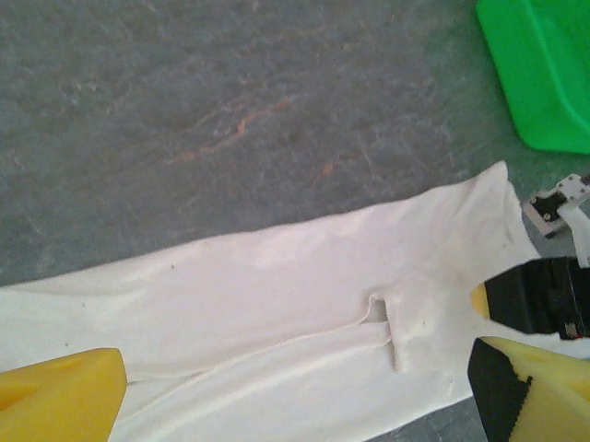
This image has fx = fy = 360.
depth diff the point at <306, 283> - the point at <167, 328>: 5.2 cm.
the point at <322, 74> distance from the point at <281, 168>: 16.3 cm.
the point at <60, 304> depth: 30.9 cm.
the point at <322, 74> range from camera: 48.8 cm.
